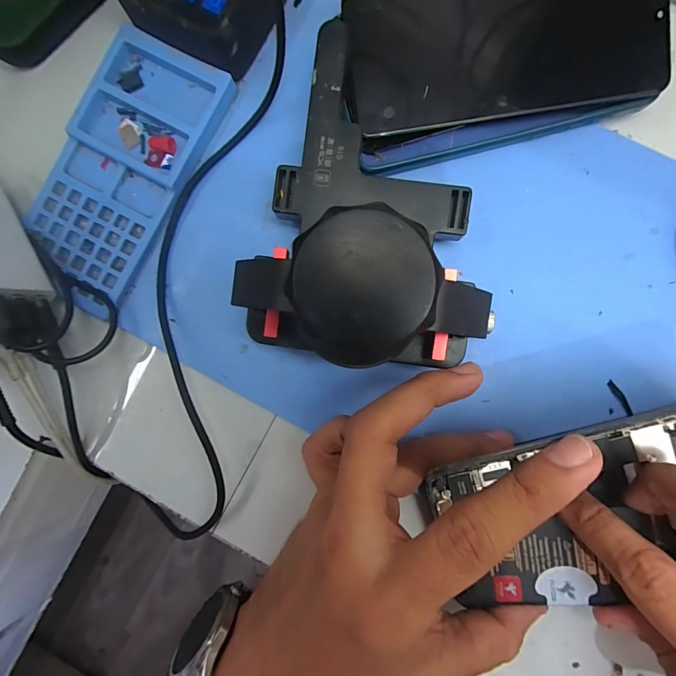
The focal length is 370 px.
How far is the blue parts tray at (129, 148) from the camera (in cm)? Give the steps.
Edges: (183, 53), (64, 268)
Real size ~ 13.7 cm
Size in pixels = sqrt((183 - 64)**2 + (268 - 53)**2) = 246 px
Depth = focal length * real size / size in pixels = 370 * 13.7 / 246 = 20.6 cm
